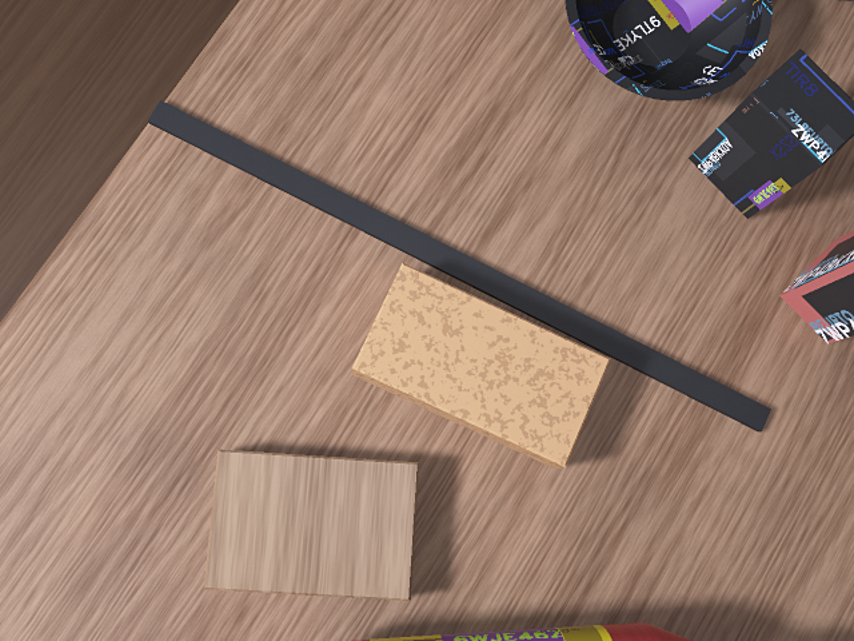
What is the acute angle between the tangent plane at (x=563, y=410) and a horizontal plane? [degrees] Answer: 0 deg
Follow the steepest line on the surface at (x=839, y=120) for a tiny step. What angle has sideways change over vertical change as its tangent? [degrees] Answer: 90 deg
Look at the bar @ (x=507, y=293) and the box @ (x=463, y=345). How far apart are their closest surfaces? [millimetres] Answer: 6 millimetres
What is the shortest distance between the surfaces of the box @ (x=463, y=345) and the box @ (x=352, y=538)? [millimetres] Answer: 20 millimetres
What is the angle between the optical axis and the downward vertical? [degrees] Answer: 11 deg
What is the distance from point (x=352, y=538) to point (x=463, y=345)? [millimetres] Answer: 81 millimetres
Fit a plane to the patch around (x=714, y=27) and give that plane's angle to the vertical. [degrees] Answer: 49 deg
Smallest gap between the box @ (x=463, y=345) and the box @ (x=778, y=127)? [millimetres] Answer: 89 millimetres
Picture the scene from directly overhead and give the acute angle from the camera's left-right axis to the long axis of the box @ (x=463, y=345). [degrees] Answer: 25 deg
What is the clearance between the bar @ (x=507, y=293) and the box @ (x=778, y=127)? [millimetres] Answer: 68 millimetres
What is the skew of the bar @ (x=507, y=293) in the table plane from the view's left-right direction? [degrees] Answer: 27 deg
